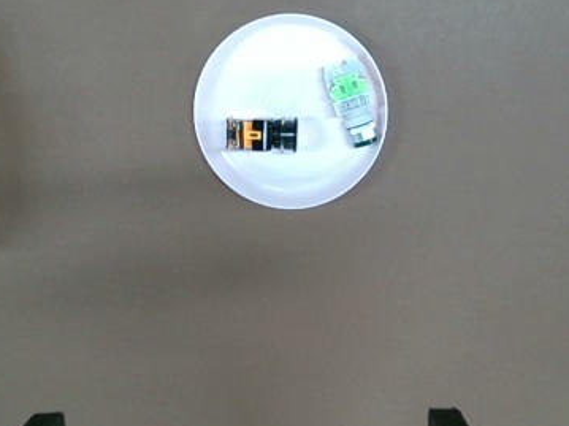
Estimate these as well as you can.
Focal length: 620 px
Question: what is distance between pixel (557, 46) and pixel (414, 282)
In centimeters, please. Leave out the unit.
Answer: 26.4

Question: what is distance of pixel (414, 282) to the camera
In centimeters, please. Leave out the unit.
Answer: 62.6

Question: Say whether pixel (11, 152) is located less than 40 cm from the camera that shot this. (yes/no)
Answer: No.

